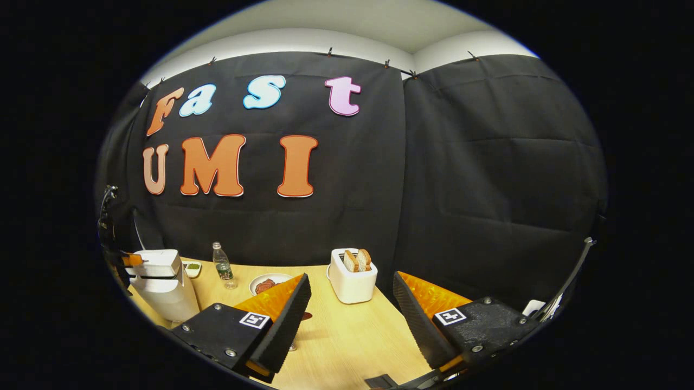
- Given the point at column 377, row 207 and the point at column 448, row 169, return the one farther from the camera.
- The point at column 377, row 207.
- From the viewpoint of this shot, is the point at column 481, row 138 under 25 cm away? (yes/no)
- No.
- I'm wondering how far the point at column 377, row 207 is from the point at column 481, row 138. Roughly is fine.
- Around 65 cm.
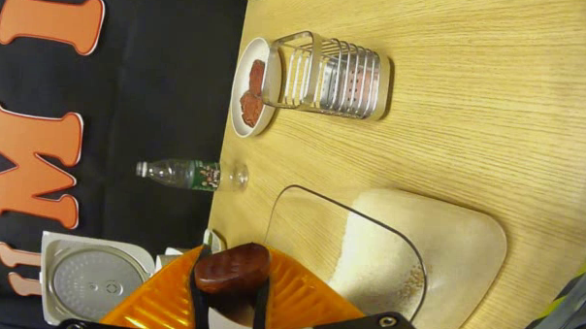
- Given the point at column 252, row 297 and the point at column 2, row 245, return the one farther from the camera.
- The point at column 2, row 245.
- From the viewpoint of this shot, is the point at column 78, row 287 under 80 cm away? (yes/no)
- Yes.
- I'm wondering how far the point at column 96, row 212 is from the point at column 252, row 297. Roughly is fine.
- Around 84 cm.
